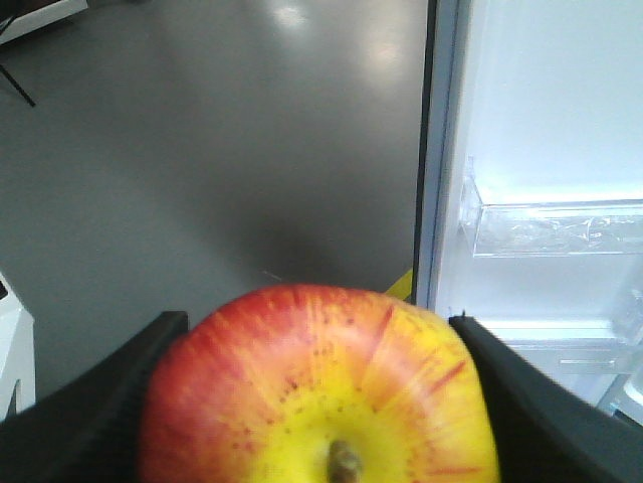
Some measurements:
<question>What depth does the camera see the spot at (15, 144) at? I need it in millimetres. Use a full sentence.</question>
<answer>The spot at (15, 144) has a depth from the camera of 2095 mm.</answer>
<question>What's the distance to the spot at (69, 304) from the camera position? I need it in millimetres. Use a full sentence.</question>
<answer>The estimated depth of the spot at (69, 304) from the camera is 1467 mm.</answer>
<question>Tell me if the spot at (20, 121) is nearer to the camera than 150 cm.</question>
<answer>no</answer>
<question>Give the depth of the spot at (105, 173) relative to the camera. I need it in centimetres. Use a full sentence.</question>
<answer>In this image, the depth of the spot at (105, 173) is roughly 189.3 cm.</answer>
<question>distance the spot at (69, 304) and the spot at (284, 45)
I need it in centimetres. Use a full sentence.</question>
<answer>In the real scene, the spot at (69, 304) and the spot at (284, 45) are separated by 162.1 cm, point to point.</answer>
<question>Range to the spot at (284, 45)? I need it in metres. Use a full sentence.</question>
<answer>The camera sees the spot at (284, 45) at a depth of 2.490 m.</answer>
